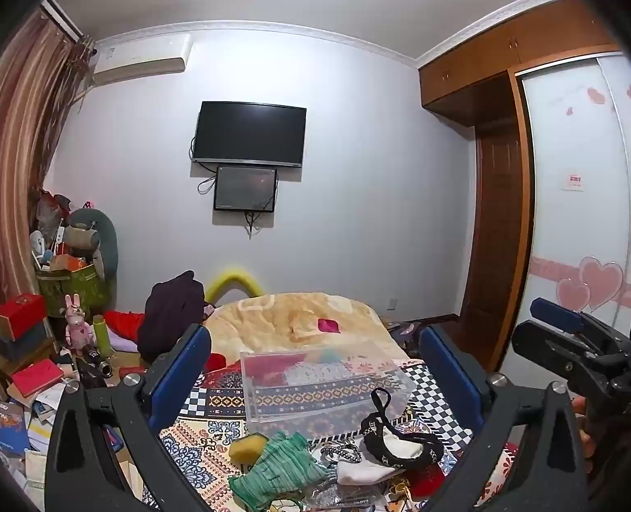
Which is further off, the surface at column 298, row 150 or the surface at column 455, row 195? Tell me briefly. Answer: Looks like the surface at column 455, row 195.
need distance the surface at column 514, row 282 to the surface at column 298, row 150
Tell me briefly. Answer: Best guess: 1.60 m.
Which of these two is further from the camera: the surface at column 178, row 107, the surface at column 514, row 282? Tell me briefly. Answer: The more distant is the surface at column 178, row 107.
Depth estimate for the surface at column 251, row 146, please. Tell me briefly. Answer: 1.48 m.
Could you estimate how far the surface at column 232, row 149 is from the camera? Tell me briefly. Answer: About 1.45 m from the camera.
